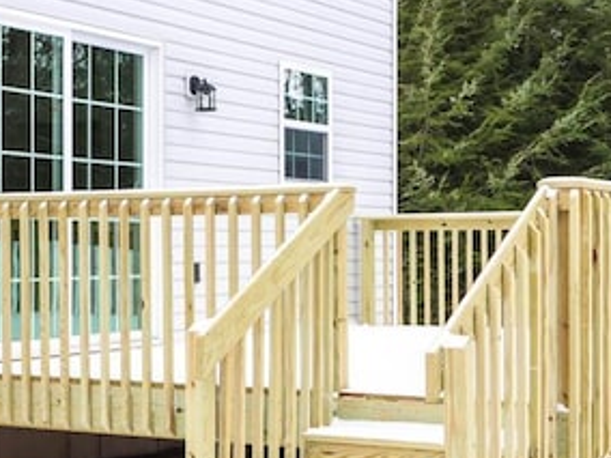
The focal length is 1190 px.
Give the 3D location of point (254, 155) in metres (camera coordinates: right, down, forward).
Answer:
(-0.35, -0.51, 8.36)

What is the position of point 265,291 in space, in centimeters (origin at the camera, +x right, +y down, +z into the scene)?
(-15, 24, 456)

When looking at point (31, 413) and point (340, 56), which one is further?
point (340, 56)

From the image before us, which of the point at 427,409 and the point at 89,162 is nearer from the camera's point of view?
the point at 427,409

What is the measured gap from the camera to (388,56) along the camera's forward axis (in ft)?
32.7

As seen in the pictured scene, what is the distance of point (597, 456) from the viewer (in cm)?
454

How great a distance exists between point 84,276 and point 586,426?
252 cm

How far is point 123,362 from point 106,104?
2197mm

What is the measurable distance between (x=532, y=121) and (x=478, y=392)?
11324 millimetres

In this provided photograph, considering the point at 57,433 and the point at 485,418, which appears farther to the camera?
the point at 57,433

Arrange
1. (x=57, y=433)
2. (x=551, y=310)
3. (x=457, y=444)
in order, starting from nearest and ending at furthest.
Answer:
(x=457, y=444) < (x=551, y=310) < (x=57, y=433)

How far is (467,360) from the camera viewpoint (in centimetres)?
361

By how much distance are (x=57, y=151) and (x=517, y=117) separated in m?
8.52

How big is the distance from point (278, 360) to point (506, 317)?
3.64 feet

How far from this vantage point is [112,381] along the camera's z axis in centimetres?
559

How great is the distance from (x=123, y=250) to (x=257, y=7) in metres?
3.37

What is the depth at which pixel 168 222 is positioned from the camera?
5.40m

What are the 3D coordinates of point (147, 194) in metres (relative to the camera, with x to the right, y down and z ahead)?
(-0.73, -0.16, 5.52)

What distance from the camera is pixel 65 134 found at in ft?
22.4

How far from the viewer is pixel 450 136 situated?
14905 mm

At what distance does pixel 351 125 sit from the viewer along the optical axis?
31.1 ft

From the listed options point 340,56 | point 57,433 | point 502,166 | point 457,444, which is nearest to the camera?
point 457,444

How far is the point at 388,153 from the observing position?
999cm
